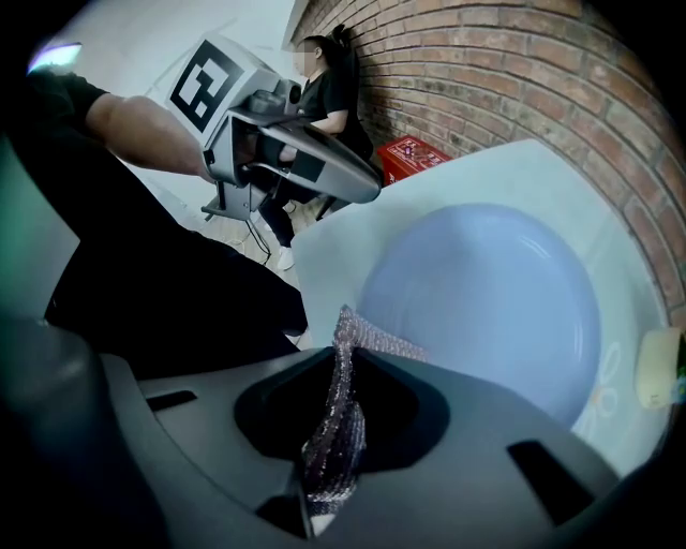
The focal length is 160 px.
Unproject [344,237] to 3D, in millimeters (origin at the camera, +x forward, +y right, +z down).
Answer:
(210, 0, -44)

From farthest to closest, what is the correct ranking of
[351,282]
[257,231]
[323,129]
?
[257,231] > [323,129] > [351,282]

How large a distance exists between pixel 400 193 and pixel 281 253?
3.798 feet

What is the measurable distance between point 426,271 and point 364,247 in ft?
0.252

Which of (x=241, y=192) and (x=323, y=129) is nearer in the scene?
(x=241, y=192)

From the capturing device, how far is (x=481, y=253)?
5.48 inches

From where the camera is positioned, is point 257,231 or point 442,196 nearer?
point 442,196

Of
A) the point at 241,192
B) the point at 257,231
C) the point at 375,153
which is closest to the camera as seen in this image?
the point at 241,192

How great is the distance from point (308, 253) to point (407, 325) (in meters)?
0.153

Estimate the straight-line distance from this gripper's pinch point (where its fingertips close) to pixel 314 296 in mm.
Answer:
91

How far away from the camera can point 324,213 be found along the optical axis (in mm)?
1351

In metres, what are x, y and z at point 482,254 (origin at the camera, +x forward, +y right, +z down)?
(0.139, 0.143, -0.017)

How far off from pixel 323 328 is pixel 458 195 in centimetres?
24.2

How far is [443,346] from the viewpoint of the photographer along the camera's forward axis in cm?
12.5

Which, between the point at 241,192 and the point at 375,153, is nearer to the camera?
the point at 241,192

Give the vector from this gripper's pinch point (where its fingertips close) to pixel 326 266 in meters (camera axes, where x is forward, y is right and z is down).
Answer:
(0.094, -0.016, -0.059)

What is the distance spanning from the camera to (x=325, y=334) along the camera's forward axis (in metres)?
0.167

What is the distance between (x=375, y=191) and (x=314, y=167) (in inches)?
2.13

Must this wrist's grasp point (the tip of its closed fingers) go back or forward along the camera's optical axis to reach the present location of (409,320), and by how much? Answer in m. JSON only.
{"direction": "forward", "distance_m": 0.036}

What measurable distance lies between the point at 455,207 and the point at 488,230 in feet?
0.154

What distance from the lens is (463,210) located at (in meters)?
0.137

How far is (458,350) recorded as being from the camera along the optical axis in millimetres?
119

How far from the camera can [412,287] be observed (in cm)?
15.1

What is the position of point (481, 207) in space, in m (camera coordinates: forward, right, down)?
(0.131, 0.140, -0.065)

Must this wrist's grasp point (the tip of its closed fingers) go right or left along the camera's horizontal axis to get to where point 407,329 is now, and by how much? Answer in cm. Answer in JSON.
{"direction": "right", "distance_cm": 6.5}

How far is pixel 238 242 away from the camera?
1.648 m

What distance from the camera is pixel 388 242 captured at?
0.187 metres
